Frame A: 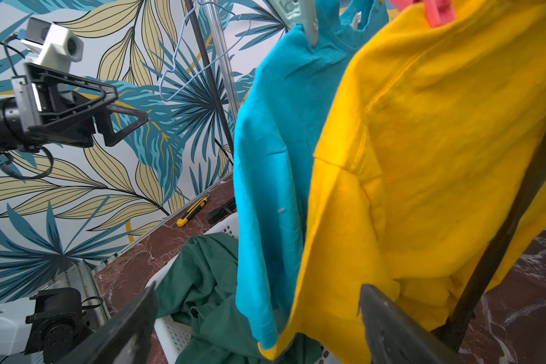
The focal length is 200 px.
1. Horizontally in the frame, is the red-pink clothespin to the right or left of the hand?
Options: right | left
right
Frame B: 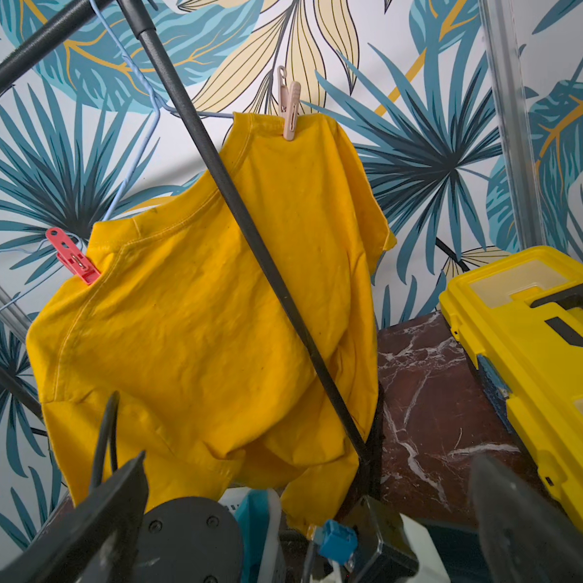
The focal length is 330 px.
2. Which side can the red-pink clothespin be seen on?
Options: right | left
left
